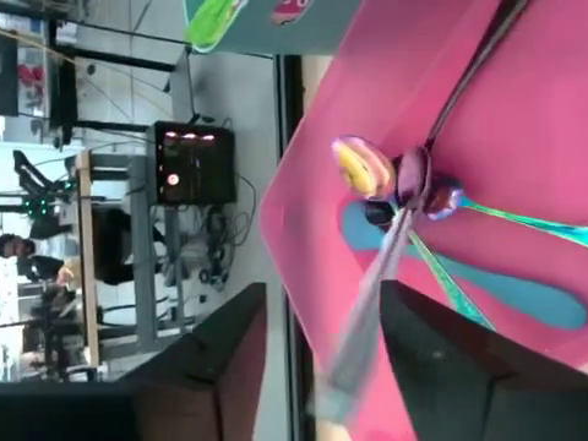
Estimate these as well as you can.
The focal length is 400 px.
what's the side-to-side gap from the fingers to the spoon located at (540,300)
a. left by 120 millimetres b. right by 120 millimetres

b

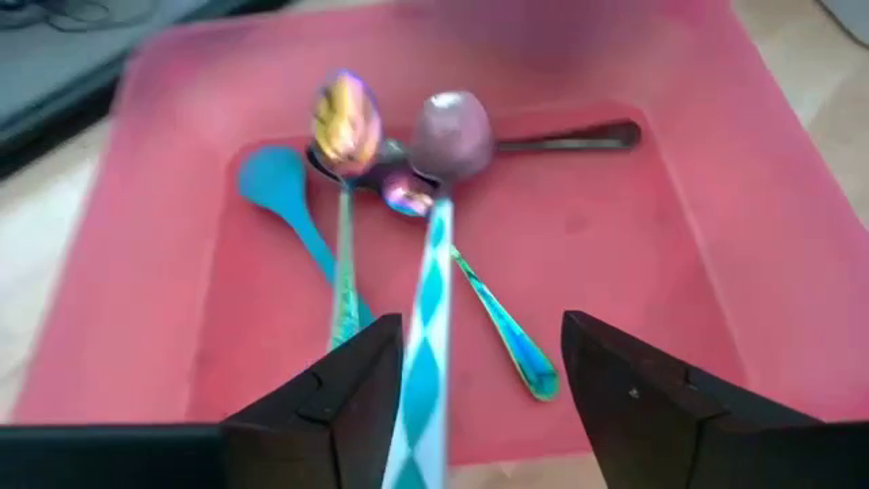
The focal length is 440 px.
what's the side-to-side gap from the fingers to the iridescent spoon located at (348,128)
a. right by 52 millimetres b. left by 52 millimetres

b

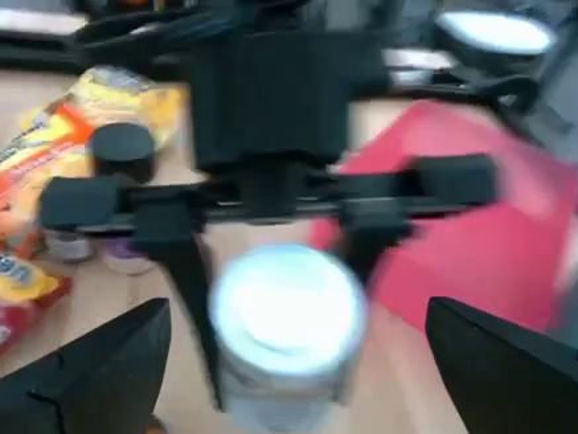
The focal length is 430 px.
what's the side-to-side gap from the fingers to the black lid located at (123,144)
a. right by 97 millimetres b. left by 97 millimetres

b

